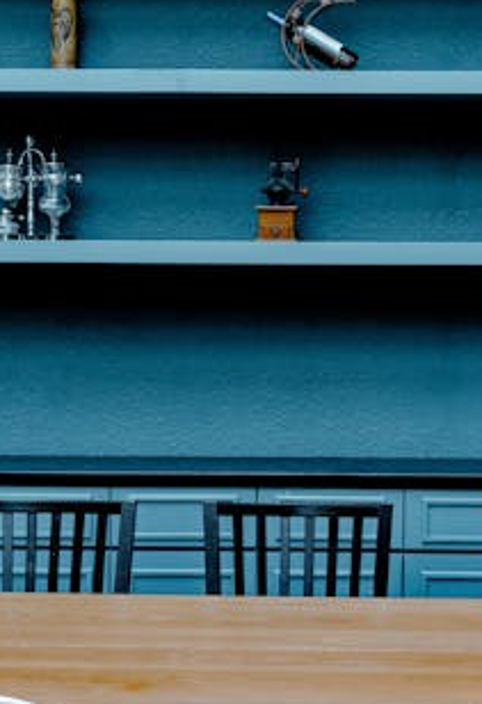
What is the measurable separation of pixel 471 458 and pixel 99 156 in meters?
1.49

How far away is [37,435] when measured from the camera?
4101mm

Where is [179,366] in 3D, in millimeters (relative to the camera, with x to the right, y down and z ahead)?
(-192, 49, 4056)

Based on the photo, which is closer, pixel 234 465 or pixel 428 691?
pixel 428 691

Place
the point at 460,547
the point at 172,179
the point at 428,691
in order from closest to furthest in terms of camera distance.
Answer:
1. the point at 428,691
2. the point at 460,547
3. the point at 172,179

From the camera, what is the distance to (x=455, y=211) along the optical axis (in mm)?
3992

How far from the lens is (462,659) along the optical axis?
75.6 inches

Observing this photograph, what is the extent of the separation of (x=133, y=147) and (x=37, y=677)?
8.13 feet

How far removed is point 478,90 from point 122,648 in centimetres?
216

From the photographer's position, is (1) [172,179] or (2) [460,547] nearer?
(2) [460,547]

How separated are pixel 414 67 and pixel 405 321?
77 centimetres

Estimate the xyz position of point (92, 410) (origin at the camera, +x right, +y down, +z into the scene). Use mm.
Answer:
(-466, 186, 4081)

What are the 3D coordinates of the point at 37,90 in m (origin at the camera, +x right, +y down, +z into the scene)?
(-0.56, -0.73, 3.69)

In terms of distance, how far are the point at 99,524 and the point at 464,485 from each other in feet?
4.05

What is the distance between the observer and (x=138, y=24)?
4.05 metres

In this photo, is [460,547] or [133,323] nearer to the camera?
[460,547]

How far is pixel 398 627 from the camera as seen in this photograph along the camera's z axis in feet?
7.01

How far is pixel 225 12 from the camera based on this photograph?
4.03 meters

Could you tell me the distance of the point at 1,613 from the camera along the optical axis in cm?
227

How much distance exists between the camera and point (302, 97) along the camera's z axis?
12.5 ft

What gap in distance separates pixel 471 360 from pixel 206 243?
0.94m

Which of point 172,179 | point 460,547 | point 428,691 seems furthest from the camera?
point 172,179

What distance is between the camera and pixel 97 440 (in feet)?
13.4
